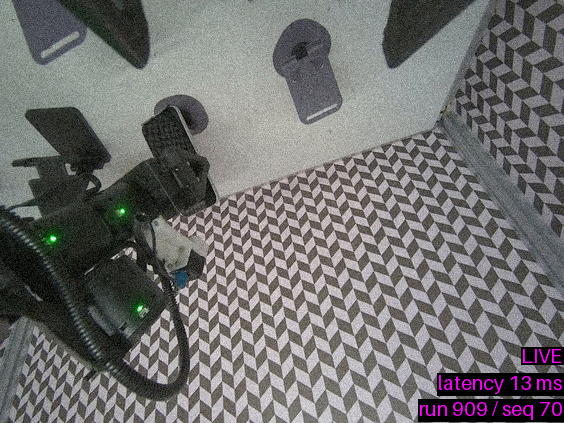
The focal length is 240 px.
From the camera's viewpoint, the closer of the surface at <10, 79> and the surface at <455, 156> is the surface at <10, 79>.
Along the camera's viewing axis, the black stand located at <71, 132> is 0.357 meters out.
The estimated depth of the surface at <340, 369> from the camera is 0.444 meters.
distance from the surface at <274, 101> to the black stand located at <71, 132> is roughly 0.324 meters
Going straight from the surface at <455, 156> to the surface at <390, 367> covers 0.450 meters.
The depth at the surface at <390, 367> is 0.428 meters.
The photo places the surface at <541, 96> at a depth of 0.368 meters.
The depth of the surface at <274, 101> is 0.396 meters.
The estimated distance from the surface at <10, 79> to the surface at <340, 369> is 0.639 meters.
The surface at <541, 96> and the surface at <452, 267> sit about 0.295 meters from each other.
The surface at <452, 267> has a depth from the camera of 0.468 meters.
